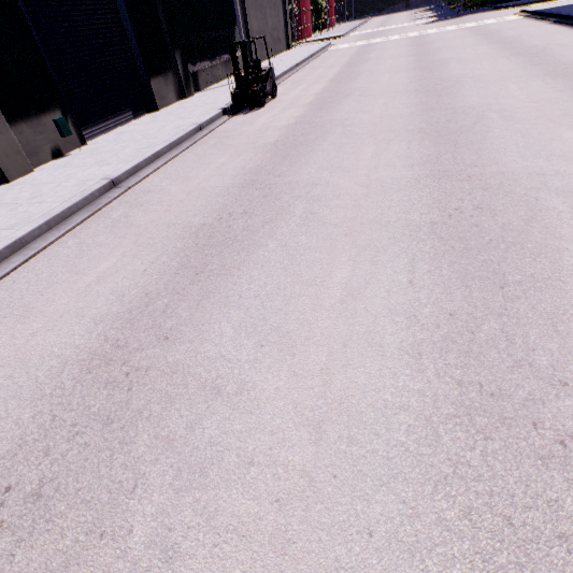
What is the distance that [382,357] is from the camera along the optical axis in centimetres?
328

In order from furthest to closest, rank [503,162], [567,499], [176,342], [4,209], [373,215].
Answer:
[4,209], [503,162], [373,215], [176,342], [567,499]

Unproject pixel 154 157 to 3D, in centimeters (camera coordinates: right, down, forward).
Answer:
(-379, -364, 984)

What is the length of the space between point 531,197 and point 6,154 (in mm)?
12301

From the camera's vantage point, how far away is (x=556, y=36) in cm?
1784

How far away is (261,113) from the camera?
13.5 m

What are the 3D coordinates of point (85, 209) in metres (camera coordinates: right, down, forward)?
(-4.45, -1.69, 7.49)

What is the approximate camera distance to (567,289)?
373 cm

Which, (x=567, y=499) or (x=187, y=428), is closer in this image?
(x=567, y=499)

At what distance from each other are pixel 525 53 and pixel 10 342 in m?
20.2

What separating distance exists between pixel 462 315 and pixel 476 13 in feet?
159

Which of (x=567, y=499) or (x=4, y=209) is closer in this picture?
(x=567, y=499)

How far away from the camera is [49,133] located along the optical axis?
428 inches

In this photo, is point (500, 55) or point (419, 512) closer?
point (419, 512)

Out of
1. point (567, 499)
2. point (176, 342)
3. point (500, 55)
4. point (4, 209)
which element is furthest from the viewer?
point (500, 55)

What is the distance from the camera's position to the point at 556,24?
844 inches

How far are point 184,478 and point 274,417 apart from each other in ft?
2.79

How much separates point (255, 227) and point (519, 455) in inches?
180

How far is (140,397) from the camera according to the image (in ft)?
10.6

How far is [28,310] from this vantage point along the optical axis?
4.68 meters

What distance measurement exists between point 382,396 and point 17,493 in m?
3.09

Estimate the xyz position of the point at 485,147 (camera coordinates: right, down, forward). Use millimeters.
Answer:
(3971, -2755, 7319)

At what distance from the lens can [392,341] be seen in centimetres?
343
